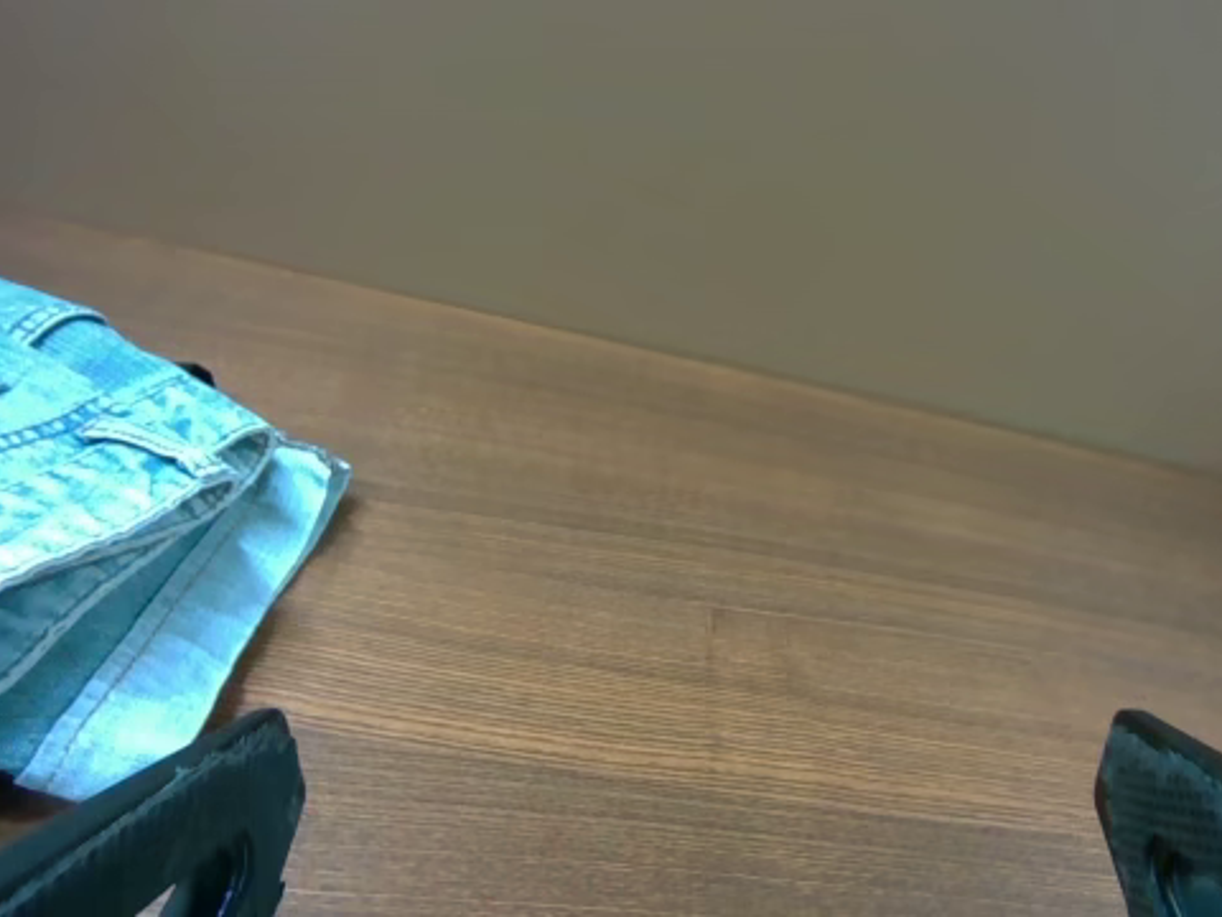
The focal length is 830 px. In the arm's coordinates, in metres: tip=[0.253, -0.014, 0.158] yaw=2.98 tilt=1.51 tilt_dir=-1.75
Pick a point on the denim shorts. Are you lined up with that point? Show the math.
Denim shorts: pixel (113, 510)
Spot straight below the gripper: below the image
Gap right in the image ≈ -0.157 m
Gap up in the image ≈ 0.143 m
Image right, in the arm's axes = (cos(yaw), sin(yaw)) = (cos(2.98), sin(2.98)) = (-0.987, 0.161)
Image up, in the arm's axes = (-sin(yaw), cos(yaw)) = (-0.161, -0.987)
Move = gap right × image right + gap up × image up = -0.157 × (-0.987, 0.161) + 0.143 × (-0.161, -0.987) = (0.132, -0.166) m
New position = tip + move = (0.253, -0.014) + (0.132, -0.166) = (0.385, -0.180) m
Distance to move = √(0.132² + (-0.166)²) = 0.212 m
Lined up (within 0.02 m)? 0.212 ≥ 0.02, so no
